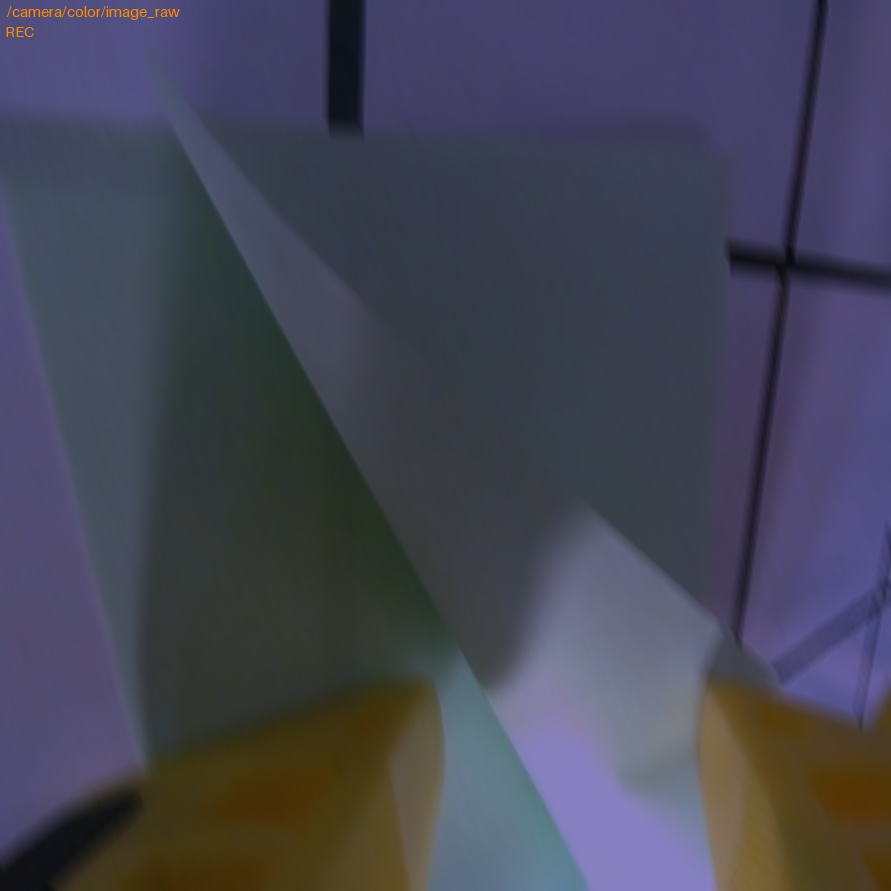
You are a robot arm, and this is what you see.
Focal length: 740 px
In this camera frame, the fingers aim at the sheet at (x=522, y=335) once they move up.
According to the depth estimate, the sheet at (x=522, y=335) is 9.7cm from the camera.
